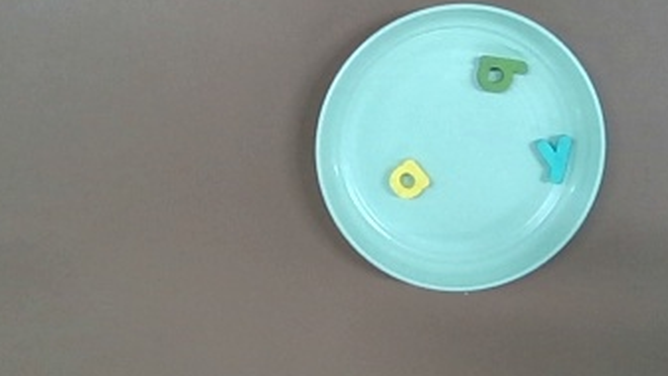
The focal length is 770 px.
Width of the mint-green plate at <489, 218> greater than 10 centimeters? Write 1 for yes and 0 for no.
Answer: 1
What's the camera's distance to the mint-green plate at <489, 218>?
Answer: In camera coordinates, the mint-green plate at <489, 218> has a depth of 55.1 centimeters.
